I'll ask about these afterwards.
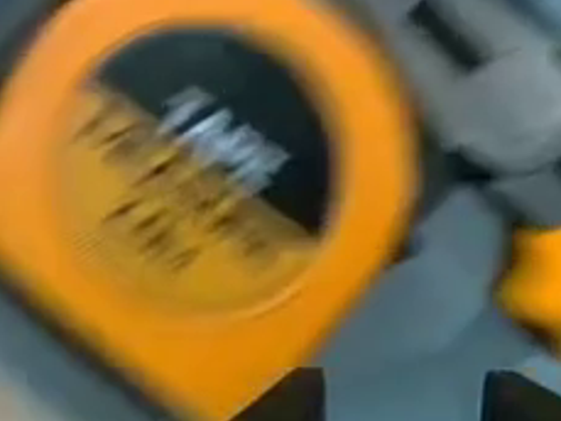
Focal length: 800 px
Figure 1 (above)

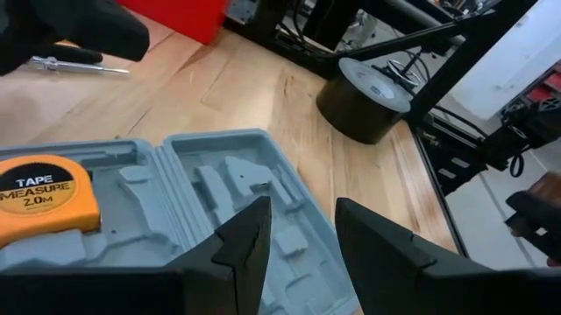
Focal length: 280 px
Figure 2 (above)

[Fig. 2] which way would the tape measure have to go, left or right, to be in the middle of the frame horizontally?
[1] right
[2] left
[1] right
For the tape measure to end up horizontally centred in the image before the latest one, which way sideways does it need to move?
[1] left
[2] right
[2] right
